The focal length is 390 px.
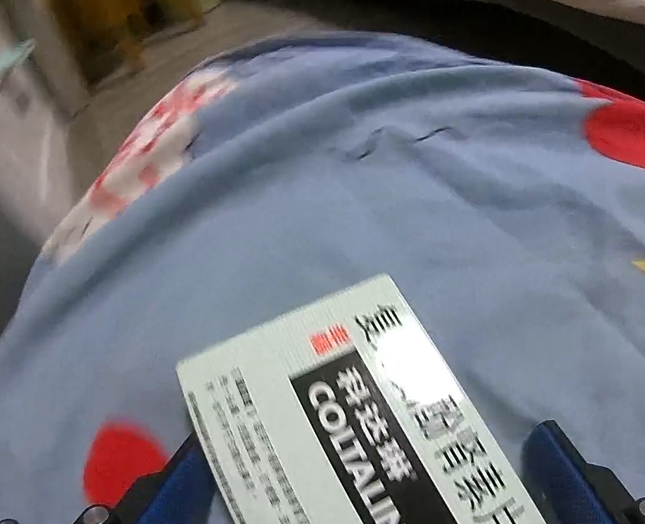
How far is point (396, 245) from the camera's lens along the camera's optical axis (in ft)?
0.48

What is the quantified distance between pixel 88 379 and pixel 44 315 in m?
0.05

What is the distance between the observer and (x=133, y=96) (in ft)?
2.69

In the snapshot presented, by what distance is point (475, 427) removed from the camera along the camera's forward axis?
0.09 metres

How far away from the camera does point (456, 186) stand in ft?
0.51

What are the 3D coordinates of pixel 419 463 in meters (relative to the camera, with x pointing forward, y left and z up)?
(0.085, -0.024, -0.050)

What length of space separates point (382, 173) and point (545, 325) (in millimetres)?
93

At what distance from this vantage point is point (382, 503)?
0.08 meters

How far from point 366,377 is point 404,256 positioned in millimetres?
57

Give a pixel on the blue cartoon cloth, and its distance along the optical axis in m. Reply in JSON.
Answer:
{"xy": [469, 210], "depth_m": 0.149}

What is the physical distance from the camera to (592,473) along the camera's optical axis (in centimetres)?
6.6

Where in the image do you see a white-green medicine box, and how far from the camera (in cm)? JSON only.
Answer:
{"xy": [369, 461], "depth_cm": 8.7}

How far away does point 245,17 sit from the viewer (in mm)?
983

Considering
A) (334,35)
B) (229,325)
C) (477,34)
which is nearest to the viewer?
(229,325)

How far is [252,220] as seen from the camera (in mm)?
161

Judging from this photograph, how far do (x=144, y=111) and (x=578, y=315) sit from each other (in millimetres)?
884

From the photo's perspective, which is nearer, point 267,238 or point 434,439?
point 434,439

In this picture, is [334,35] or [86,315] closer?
[86,315]

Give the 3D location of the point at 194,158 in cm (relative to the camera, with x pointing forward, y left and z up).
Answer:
(18.5, 6.6, 5.4)
